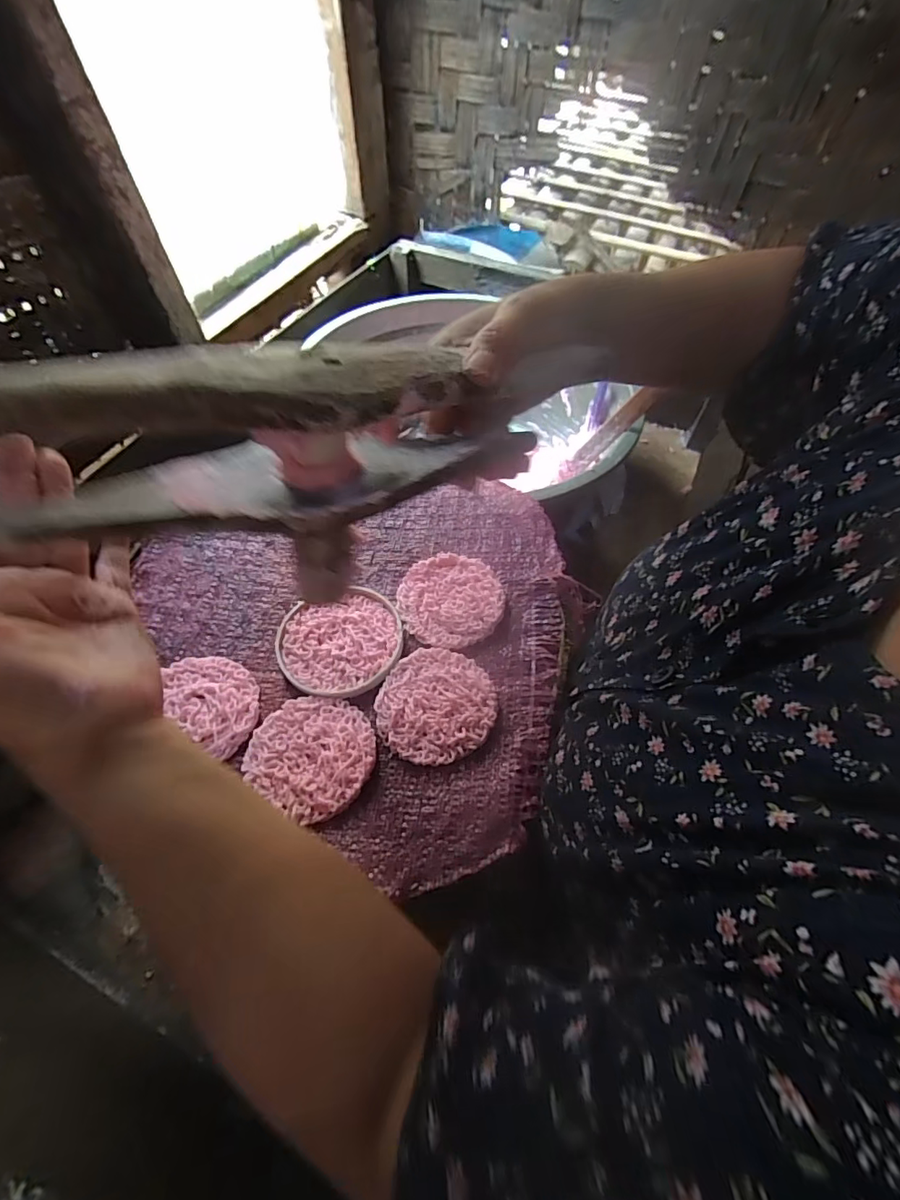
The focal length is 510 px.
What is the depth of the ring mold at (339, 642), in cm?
36.6
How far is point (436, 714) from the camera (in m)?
0.34
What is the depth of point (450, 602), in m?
0.38
